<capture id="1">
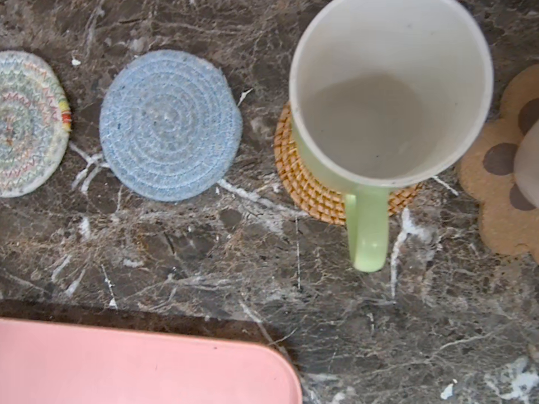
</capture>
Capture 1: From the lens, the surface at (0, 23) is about 30 cm away.
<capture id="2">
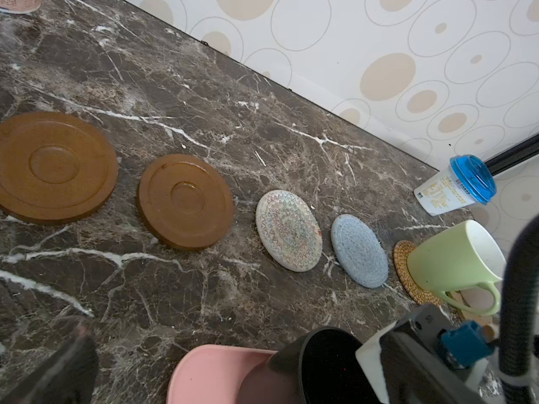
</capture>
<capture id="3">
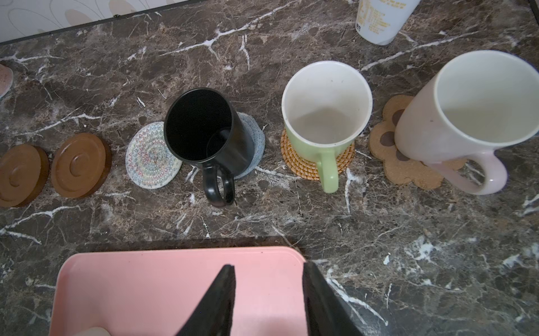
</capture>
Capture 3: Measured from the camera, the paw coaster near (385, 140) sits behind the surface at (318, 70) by 7 cm.
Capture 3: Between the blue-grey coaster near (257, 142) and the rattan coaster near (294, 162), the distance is 6 cm.
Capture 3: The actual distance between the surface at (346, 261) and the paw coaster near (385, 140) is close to 16 cm.
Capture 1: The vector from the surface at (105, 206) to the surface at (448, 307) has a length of 26 cm.
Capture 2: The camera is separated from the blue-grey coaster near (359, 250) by 45 cm.
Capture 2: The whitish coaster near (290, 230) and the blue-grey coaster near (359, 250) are 13 cm apart.
